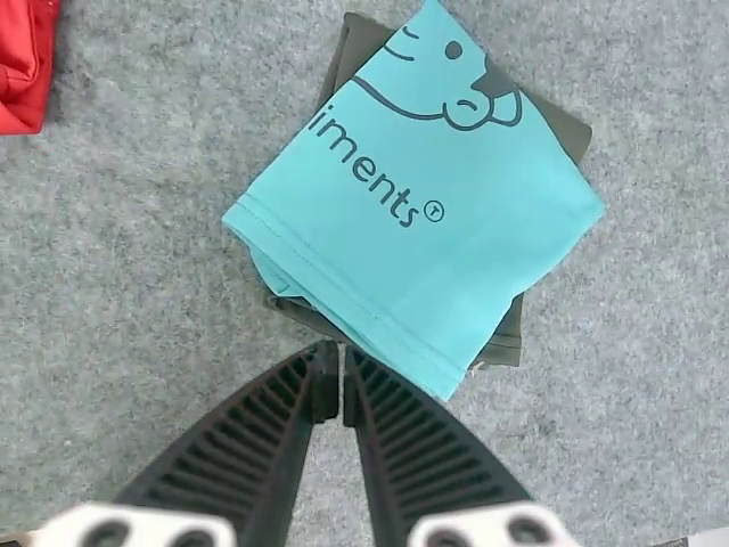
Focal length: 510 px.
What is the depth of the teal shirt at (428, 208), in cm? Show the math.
Real span ~ 14.2 cm
Edge pixels: (315, 114), (526, 289)
Span in the image = sqrt((526 - 315)**2 + (289 - 114)**2) = 274 px
Depth = focal length * real span / span in the image = 510 * 14.2 / 274 = 26.4 cm
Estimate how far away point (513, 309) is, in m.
0.310
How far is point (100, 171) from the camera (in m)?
0.262
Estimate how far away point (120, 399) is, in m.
0.270
